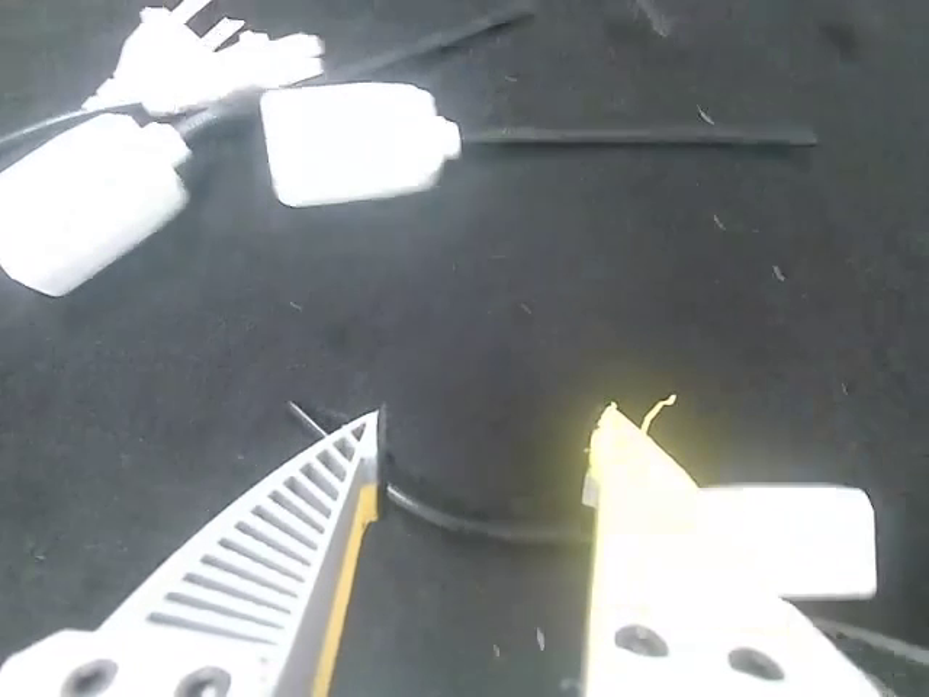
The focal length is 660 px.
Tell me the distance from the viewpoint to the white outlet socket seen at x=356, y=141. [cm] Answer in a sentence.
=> From the lens, the white outlet socket seen at x=356, y=141 is about 20.3 centimeters away.
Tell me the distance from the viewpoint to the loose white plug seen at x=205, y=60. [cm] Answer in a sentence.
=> From the lens, the loose white plug seen at x=205, y=60 is about 20.7 centimeters away.
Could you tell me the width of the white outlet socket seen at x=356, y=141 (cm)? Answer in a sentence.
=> The physical width of the white outlet socket seen at x=356, y=141 comes out to 3.6 centimeters.
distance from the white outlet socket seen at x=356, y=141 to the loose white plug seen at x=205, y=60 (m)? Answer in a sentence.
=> The actual distance between the white outlet socket seen at x=356, y=141 and the loose white plug seen at x=205, y=60 is close to 0.054 meters.
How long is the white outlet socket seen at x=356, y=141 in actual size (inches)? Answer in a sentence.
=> From one end to the other, the white outlet socket seen at x=356, y=141 is roughly 2.4 inches.
